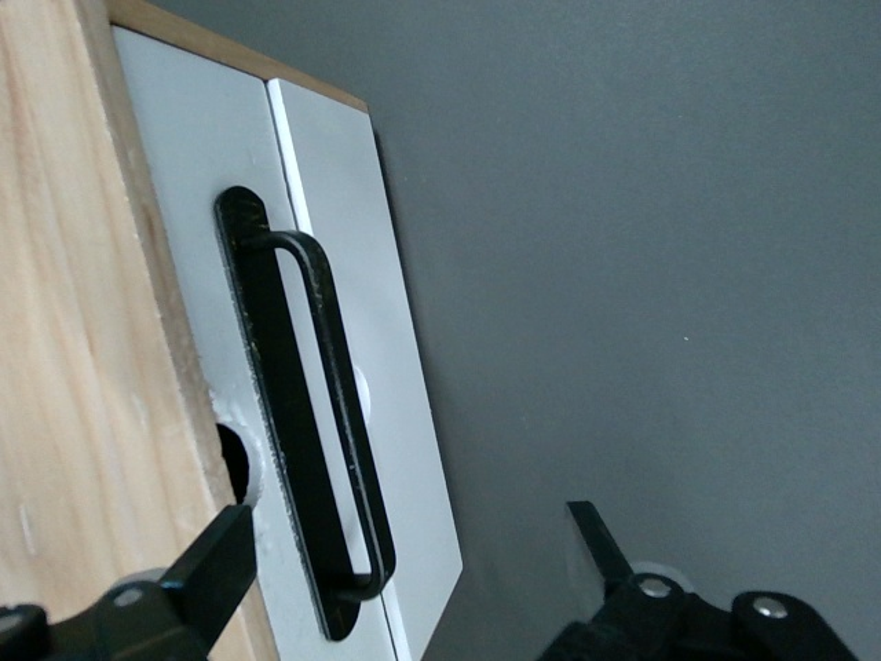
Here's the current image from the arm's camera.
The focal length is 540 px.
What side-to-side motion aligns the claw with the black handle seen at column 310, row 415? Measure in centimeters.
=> 5.2 left
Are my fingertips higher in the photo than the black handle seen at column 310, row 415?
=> no
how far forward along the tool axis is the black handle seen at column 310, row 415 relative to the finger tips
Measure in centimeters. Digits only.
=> 8.4
